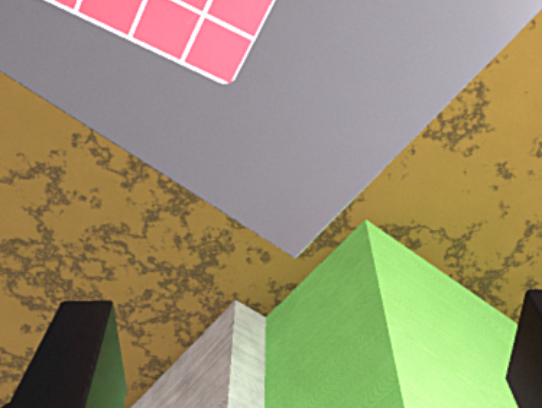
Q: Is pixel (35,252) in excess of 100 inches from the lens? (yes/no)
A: No
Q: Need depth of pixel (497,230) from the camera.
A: About 158.3 centimeters
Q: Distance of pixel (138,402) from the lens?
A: About 187.2 centimeters
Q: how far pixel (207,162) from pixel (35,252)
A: About 117.2 centimeters
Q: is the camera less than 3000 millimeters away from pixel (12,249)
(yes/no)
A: Yes
